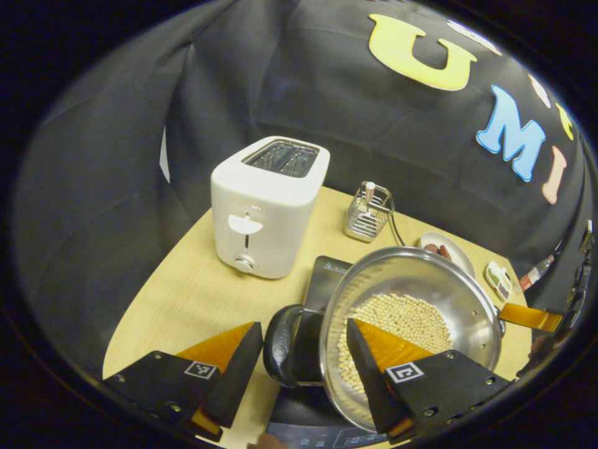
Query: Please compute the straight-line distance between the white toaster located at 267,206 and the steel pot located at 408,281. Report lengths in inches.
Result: 8.8 inches
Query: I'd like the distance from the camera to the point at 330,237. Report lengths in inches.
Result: 16.1 inches
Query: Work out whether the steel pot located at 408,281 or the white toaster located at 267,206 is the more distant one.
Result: The steel pot
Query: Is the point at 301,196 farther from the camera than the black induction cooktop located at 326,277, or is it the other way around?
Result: The black induction cooktop located at 326,277
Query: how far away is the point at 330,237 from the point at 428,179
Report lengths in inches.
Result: 16.0 inches
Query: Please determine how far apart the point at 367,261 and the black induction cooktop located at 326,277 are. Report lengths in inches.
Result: 3.4 inches
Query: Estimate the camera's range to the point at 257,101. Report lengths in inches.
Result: 18.0 inches
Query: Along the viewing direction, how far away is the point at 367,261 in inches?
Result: 7.9 inches
